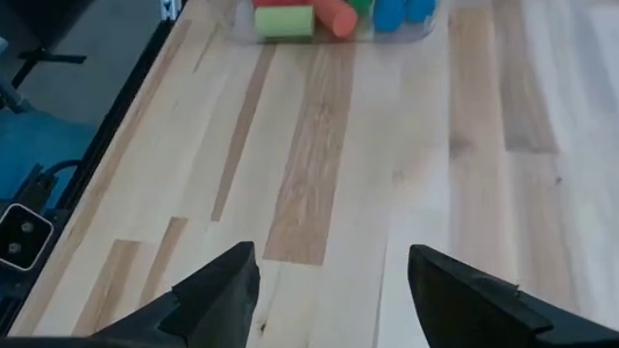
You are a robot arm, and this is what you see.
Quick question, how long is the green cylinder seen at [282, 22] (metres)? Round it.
0.06
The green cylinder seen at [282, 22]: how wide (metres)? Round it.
0.03
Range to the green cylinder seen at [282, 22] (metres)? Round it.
0.39
